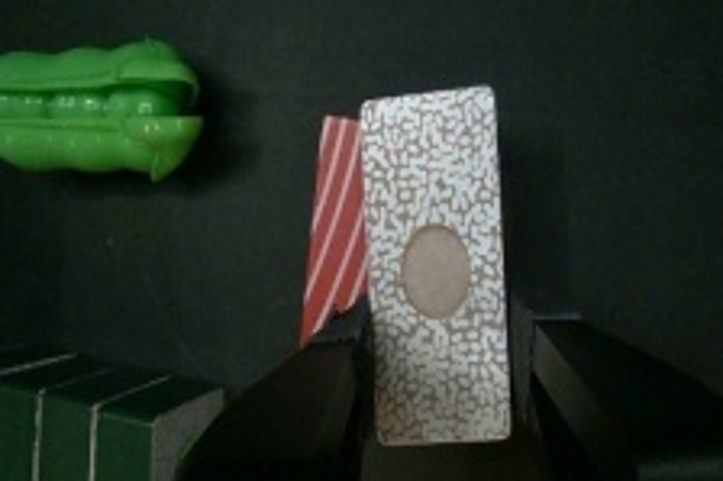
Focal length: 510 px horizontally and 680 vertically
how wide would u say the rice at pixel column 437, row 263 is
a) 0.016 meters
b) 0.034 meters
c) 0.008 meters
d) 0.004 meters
b)

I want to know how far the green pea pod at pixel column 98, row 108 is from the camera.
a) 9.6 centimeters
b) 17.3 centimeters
b)

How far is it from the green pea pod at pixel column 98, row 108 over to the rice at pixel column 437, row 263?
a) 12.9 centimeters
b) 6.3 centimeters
a)

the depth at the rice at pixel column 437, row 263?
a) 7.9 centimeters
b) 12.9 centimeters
b)

